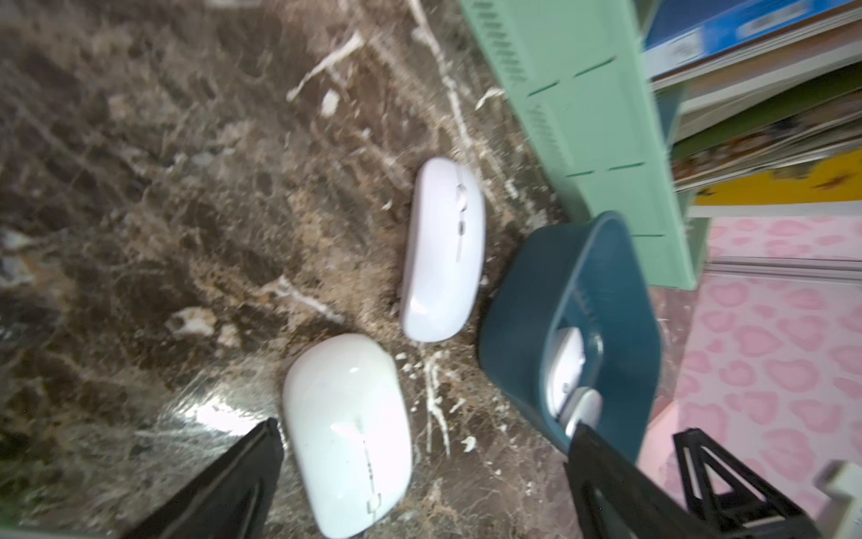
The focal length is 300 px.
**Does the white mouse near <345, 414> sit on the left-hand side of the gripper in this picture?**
Yes.

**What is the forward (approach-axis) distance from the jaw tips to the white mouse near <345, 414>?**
0.038 meters.

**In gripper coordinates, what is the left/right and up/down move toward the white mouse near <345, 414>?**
Left by 0.036 meters and down by 0.036 meters.

